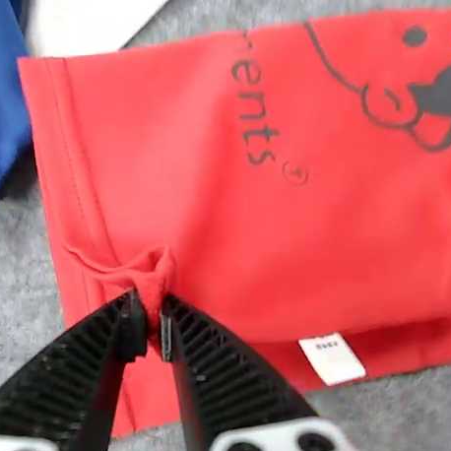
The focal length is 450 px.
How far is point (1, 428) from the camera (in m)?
0.078
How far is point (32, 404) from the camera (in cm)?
8.6
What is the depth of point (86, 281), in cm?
17.5
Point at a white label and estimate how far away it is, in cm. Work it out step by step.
Location: (332, 359)
Endpoints: (314, 369), (349, 347)
Size in the image = √((349 − 314)² + (369 − 347)²) = 41 px
True size ≈ 1.6 cm
Distance from the camera = focal length × true size / size in the image = 450 × 1.6 / 41 = 17.6 cm
